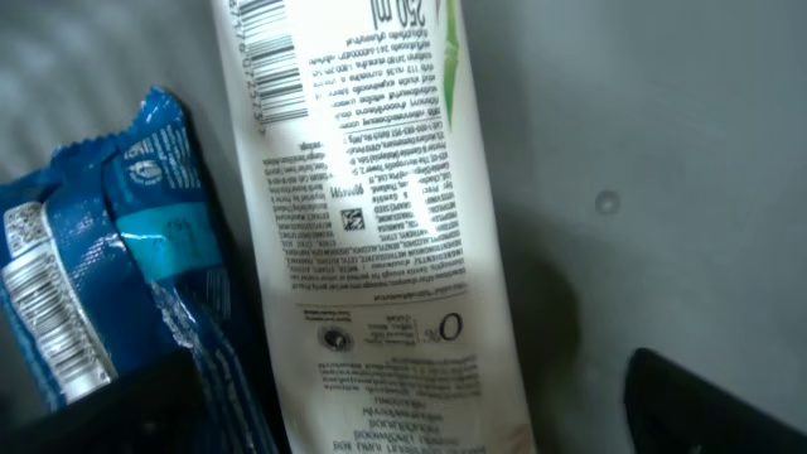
Distance from the fingertips to the barcode @ [43, 298]: three inches.
Straight-line range from the fingertips to the blue packet @ [119, 295]: three inches.
